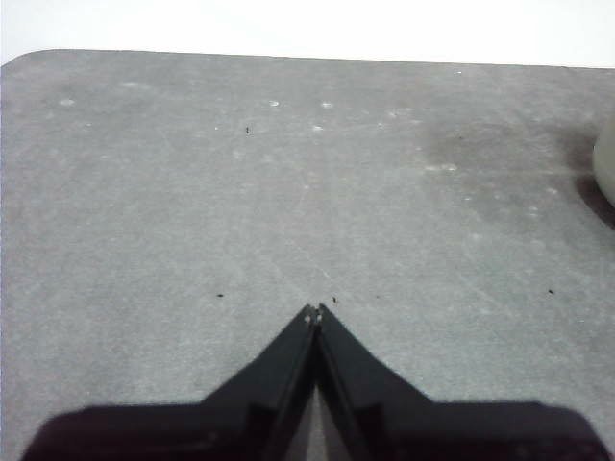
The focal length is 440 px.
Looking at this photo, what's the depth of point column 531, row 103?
About 57.8 cm from the camera.

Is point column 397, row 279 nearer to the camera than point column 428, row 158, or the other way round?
Point column 397, row 279, it seems.

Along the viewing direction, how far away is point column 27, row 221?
It's 32.5 cm away.

